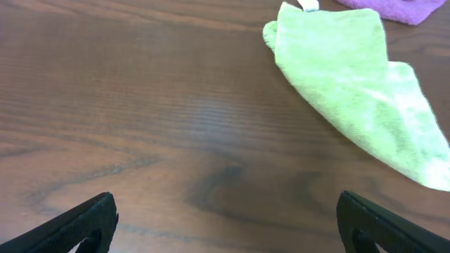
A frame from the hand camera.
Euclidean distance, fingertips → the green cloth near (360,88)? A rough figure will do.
233 millimeters
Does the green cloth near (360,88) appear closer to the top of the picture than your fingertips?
yes
